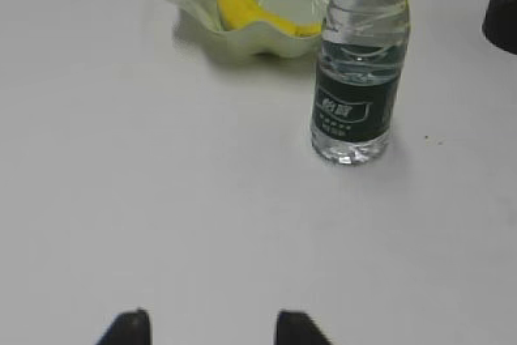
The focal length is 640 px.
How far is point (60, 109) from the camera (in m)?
0.553
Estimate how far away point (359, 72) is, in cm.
42.2
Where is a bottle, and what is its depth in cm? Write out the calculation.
Position in the image: (366, 33)
Endpoints: (322, 35), (405, 49)
Span in pixels = sqrt((405 - 322)^2 + (49 - 35)^2) = 84 px
True span ≈ 5.3 cm
Distance from the camera = focal length * true span / span in pixels = 640 * 5.3 / 84 = 40.4 cm
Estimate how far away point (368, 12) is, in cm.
39.7
